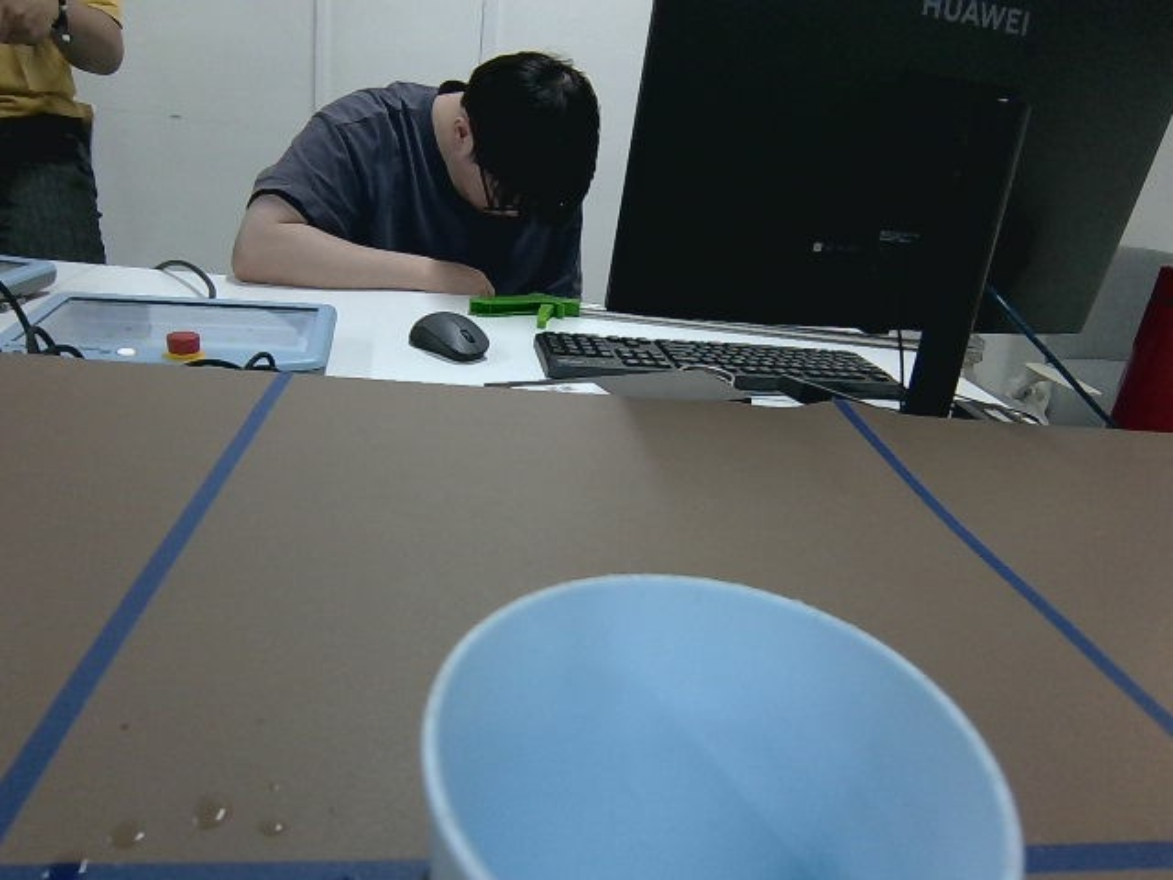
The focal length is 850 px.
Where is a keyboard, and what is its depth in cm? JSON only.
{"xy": [853, 374], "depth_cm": 102.3}
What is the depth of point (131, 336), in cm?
81.9
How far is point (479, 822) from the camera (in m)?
0.147
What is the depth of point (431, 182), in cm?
125.1
